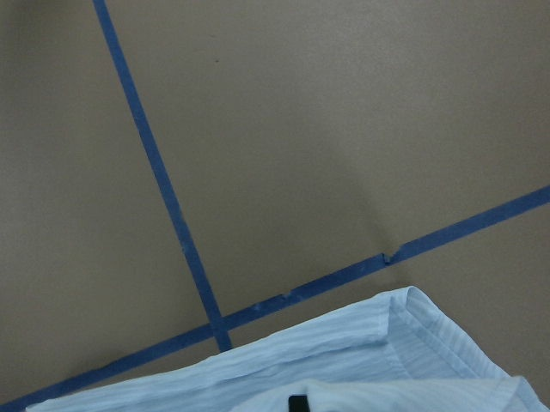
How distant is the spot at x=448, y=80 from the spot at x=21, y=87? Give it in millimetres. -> 343
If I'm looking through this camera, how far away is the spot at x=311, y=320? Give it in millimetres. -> 263
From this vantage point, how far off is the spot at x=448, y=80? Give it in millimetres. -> 271
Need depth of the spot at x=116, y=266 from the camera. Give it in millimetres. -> 300
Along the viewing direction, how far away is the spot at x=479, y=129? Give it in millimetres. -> 263
